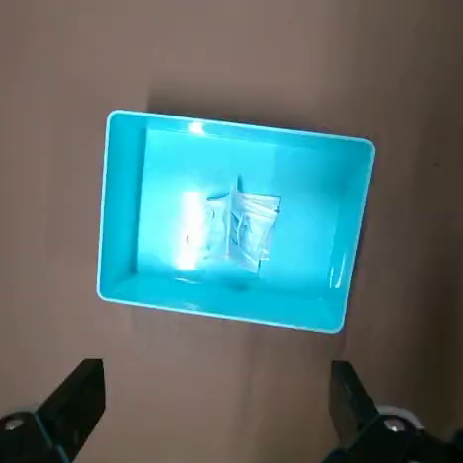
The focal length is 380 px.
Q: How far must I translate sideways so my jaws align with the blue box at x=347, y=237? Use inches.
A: right by 5.7 in
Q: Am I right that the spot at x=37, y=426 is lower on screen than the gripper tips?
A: yes
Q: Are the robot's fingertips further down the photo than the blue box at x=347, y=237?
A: yes
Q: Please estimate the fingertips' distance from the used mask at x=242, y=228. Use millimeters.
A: 417 mm
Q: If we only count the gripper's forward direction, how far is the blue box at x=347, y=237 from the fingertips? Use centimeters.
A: 35.1 cm
